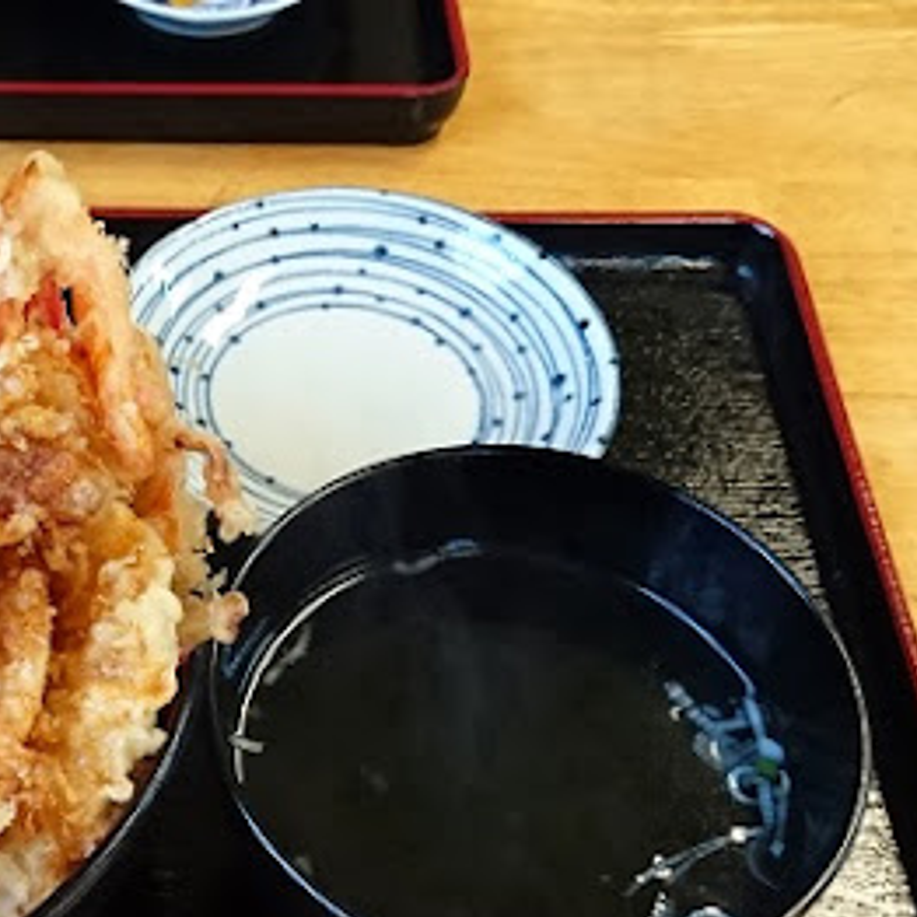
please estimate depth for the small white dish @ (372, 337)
~55.5 centimeters
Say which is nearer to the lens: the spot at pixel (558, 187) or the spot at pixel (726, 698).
the spot at pixel (726, 698)
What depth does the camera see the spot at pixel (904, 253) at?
~59.3 centimeters
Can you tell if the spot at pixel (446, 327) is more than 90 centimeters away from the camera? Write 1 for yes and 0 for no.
0
